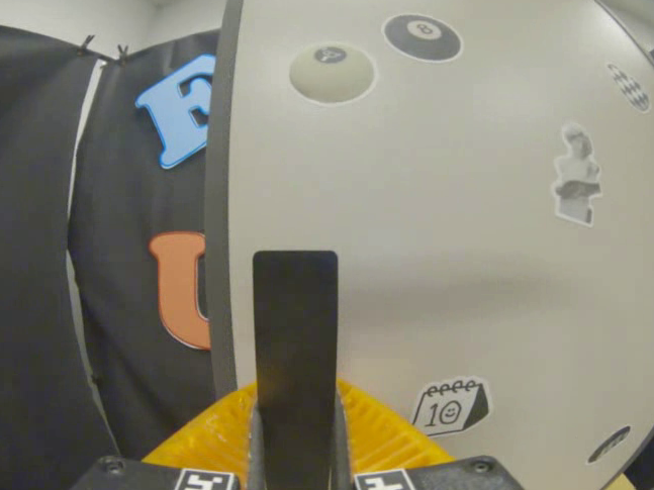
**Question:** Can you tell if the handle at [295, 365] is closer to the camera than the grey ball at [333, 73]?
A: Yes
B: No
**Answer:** A

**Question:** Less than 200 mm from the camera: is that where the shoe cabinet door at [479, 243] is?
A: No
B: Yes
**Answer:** B

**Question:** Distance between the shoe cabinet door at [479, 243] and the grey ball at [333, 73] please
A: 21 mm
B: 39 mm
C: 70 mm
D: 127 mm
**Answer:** D

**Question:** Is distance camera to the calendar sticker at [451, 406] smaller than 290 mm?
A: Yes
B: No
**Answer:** A

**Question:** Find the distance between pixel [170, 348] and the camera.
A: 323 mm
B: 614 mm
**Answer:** B

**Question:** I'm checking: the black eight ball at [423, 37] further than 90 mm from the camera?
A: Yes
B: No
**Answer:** A

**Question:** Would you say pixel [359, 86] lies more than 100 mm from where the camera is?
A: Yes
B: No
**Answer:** A

